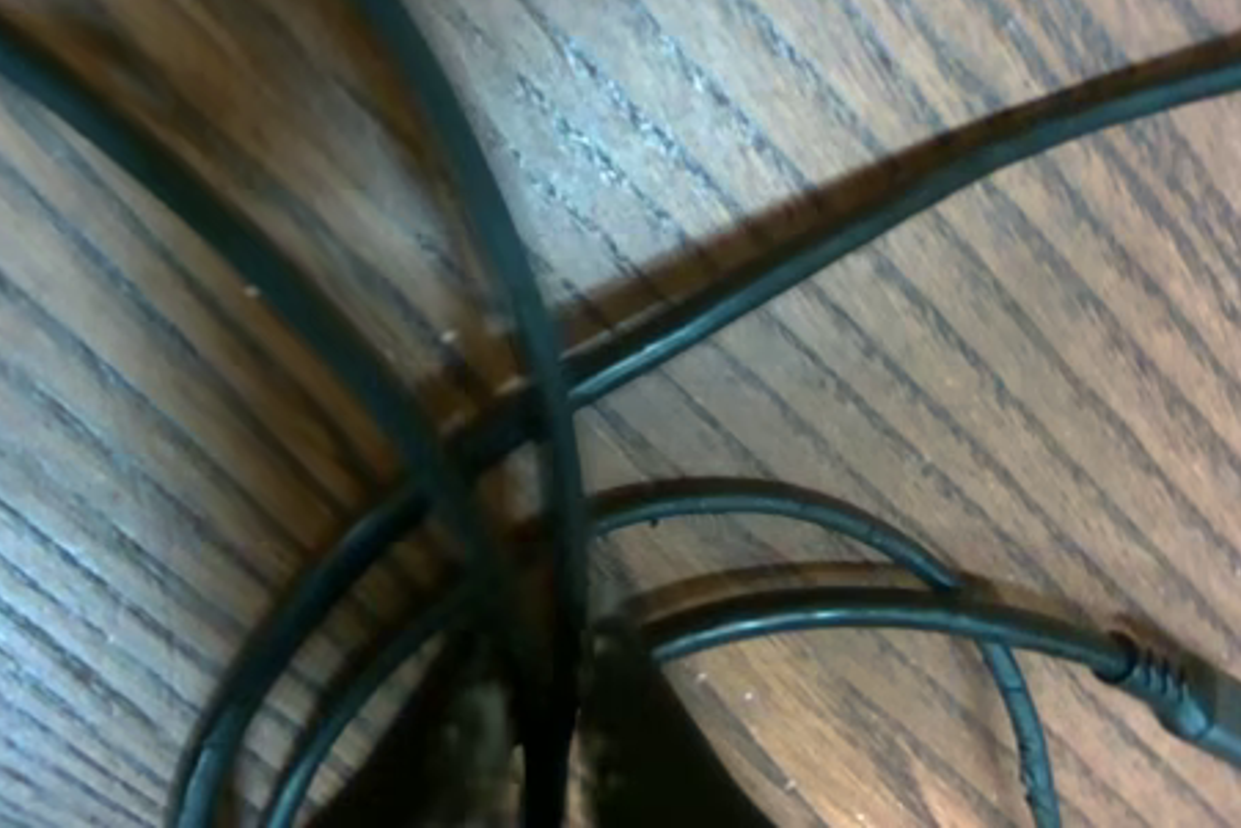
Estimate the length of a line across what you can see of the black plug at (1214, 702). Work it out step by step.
Actual size ≈ 1.1 cm
Endpoints: (1192, 741), (1230, 674)
Size in the image = sqrt((1230 - 1192)^2 + (741 - 674)^2) = 77 px
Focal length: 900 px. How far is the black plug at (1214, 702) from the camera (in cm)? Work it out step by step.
Distance from the camera = focal length * actual size / size in the image = 900 * 1.1 / 77 = 12.9 cm
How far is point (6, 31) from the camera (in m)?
0.074
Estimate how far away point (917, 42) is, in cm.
9.5
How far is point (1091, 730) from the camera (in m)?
0.131
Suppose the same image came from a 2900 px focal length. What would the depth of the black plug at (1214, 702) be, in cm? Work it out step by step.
Distance from the camera = focal length * actual size / size in the image = 2900 * 1.1 / 77 = 41.4 cm
